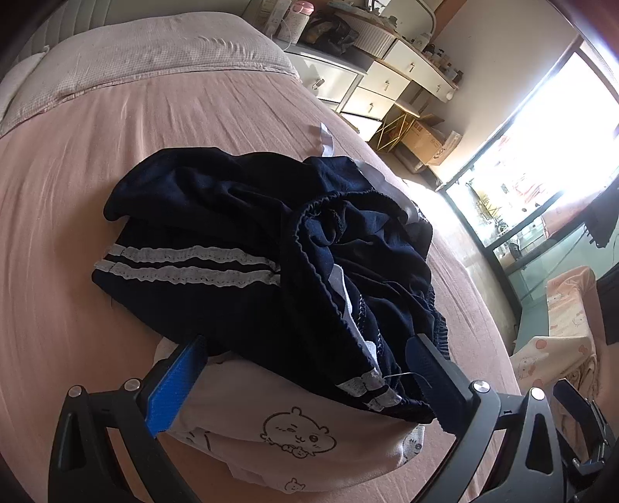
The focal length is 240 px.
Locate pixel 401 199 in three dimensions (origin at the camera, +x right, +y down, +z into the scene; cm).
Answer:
(8.9, -5.9, 20.2)

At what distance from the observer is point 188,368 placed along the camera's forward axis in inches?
3.40

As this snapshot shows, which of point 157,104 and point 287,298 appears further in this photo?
point 157,104

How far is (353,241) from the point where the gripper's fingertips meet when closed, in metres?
0.070

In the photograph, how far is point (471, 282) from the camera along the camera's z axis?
304 mm

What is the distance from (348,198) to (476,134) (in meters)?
1.798

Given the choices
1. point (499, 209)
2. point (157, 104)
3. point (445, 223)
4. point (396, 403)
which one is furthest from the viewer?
point (499, 209)

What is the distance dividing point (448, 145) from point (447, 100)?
362 millimetres

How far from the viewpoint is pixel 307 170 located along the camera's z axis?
0.557 ft

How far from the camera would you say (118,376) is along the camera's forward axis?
0.344ft

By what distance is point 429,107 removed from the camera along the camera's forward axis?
128.4 centimetres

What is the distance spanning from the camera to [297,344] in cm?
11.4

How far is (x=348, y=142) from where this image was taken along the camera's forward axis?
0.334 m

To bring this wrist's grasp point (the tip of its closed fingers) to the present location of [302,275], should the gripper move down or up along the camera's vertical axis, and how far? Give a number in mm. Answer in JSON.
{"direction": "up", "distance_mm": 29}

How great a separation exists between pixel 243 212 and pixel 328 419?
0.135 metres

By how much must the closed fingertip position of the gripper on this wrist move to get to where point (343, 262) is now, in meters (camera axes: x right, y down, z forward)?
(0.026, -0.036, 0.032)

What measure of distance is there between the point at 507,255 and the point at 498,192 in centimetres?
110.5

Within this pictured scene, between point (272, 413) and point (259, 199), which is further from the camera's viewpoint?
point (259, 199)

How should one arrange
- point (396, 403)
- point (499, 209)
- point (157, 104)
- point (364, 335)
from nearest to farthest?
point (396, 403)
point (364, 335)
point (157, 104)
point (499, 209)

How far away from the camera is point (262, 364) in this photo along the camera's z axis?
11.0 centimetres

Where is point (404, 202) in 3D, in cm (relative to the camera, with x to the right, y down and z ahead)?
(9.2, -5.7, 20.2)

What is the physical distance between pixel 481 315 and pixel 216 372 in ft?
1.148

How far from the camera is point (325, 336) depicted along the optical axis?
10.6cm

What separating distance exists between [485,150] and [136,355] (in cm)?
209.8

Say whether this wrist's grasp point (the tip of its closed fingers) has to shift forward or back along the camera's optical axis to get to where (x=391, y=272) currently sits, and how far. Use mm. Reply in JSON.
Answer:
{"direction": "forward", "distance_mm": 53}

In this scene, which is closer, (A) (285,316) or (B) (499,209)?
(A) (285,316)

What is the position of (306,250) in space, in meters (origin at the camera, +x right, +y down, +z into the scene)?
(0.000, -0.007, 0.120)
